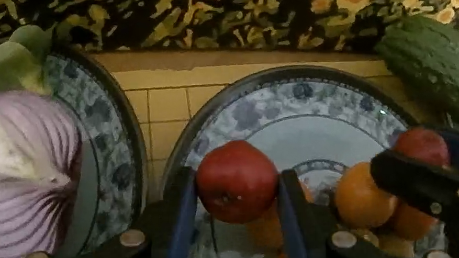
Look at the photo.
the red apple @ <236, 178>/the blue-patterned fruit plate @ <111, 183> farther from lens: The blue-patterned fruit plate.
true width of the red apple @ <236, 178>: 2.9 centimetres.
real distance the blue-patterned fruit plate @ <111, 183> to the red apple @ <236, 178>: 7.3 centimetres.
